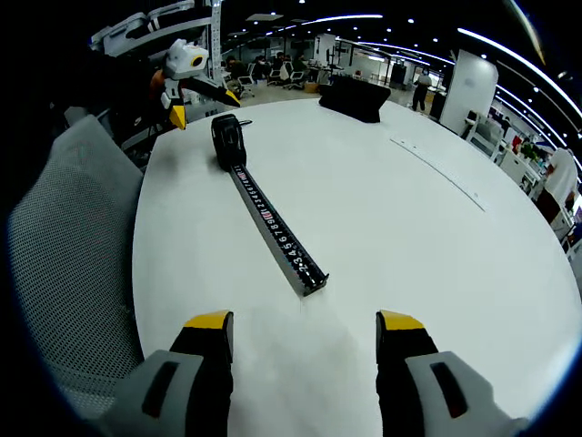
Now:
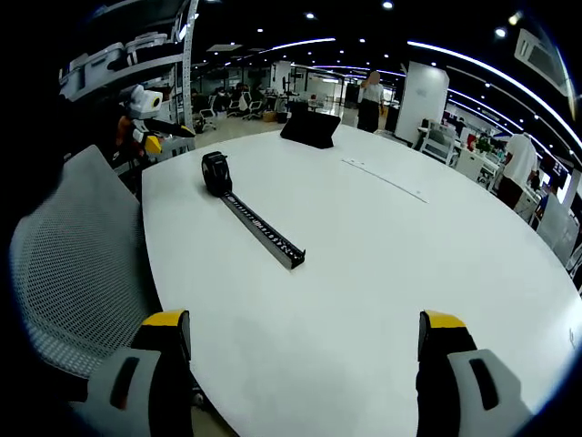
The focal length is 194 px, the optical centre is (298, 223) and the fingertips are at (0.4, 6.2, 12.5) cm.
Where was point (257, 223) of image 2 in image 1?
[268, 215]
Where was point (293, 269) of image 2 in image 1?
[307, 297]
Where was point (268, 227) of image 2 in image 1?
[281, 223]
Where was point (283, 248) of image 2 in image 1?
[296, 263]
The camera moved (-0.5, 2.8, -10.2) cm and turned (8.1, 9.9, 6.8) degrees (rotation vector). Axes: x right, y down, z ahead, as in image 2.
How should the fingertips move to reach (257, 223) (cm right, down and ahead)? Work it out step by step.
Match in image 1: (268, 215)
Lens distortion: small
With the camera's turn undone = (268, 215) rotated by (-8.1, -9.9, -6.8) degrees = (233, 249)
Disparity in y = 249 − 223 = 26 px
Pixels from centre = 249 − 223 = 26 px
Depth = (focal length × move down − pixels from centre × move ahead) / disparity = (194 × 2.8 − 26 × (-10.2)) / 26 = (543.2 − (-265.2)) / 26 = 808.4 / 26 = 31.1 cm
Right of the camera = (x − centre x) × depth / focal length = (257 − 298) × 31.1 / 194 = -6.6 cm
Down from the camera = (y − centre y) × depth / focal length = (223 − 223) × 31.1 / 194 = 0.0 cm
From the fingertips = (right, down, depth) − fingertips = (-6.6, 0.0, 31.1) − (0.4, 6.2, 12.5) = (-7.0, -6.2, 18.6) cm
Would the fingertips close on that exact spot? no
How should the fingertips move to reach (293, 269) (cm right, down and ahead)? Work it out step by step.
Match in image 1: (307, 297)
Lens distortion: small
With the camera's turn undone = (307, 297) rotated by (-8.1, -9.9, -6.8) degrees = (284, 331)
Disparity in y = 331 − 269 = 62 px
Pixels from centre = 331 − 223 = 108 px
Depth = (focal length × move down − pixels from centre × move ahead) / disparity = (194 × 2.8 − 108 × (-10.2)) / 62 = (543.2 − (-1101.6)) / 62 = 1644.8 / 62 = 26.5 cm
Right of the camera = (x − centre x) × depth / focal length = (293 − 298) × 26.5 / 194 = -0.7 cm
Down from the camera = (y − centre y) × depth / focal length = (269 − 223) × 26.5 / 194 = 6.3 cm
From the fingertips = (right, down, depth) − fingertips = (-0.7, 6.3, 26.5) − (0.4, 6.2, 12.5) = (-1.1, 0.1, 14.0) cm
Would the fingertips close on that exact spot? no
